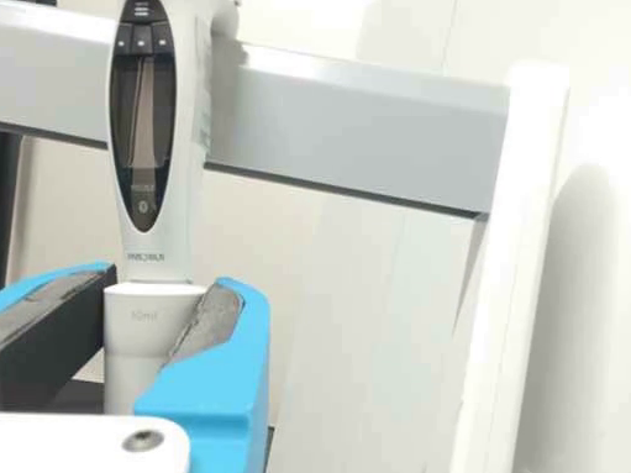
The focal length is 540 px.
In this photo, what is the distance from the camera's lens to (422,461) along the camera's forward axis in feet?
0.95

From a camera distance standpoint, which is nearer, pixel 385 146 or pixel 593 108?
pixel 385 146

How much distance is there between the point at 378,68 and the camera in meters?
0.21

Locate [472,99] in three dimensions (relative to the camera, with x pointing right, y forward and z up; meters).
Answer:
(0.060, 0.207, 0.052)

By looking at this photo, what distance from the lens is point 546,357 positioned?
0.23m

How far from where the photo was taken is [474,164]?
0.20 metres

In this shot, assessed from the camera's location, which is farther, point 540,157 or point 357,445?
point 357,445

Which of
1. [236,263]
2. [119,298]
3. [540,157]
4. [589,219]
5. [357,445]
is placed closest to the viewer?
[119,298]

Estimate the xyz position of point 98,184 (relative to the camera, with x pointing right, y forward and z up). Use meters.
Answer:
(-0.416, 1.039, 0.099)

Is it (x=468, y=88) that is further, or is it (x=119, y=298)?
(x=468, y=88)

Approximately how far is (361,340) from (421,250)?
0.302 feet

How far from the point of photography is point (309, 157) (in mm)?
208

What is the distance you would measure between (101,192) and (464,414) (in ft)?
3.21

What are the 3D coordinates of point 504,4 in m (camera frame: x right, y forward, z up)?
(0.101, 0.294, 0.125)

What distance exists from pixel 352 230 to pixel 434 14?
164mm

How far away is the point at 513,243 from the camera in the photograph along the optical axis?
194 mm

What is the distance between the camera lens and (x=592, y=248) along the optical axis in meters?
0.22

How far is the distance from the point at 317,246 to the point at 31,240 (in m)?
0.79

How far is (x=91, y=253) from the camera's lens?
105.0 centimetres

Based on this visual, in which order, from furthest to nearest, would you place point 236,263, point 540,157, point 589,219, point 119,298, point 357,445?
point 236,263
point 357,445
point 589,219
point 540,157
point 119,298

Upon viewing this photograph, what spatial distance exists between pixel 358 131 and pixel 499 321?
0.287 ft

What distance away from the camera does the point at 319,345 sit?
1.478ft

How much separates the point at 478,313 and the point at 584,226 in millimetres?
70
